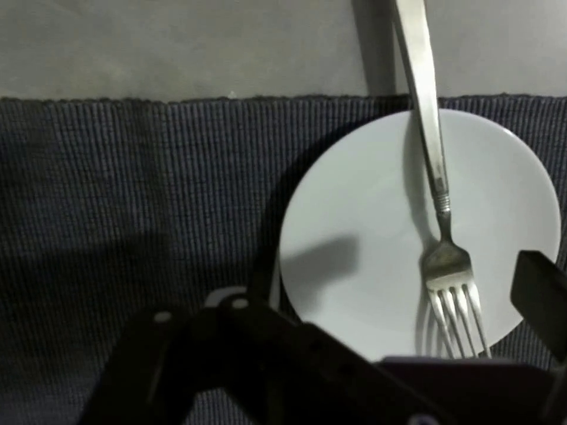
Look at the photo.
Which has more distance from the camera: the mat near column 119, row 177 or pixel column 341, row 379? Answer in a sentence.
My answer is the mat near column 119, row 177.
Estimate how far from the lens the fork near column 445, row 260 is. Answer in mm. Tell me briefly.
Around 207 millimeters.
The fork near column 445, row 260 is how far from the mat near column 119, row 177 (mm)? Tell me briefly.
Somewhere around 163 millimeters.
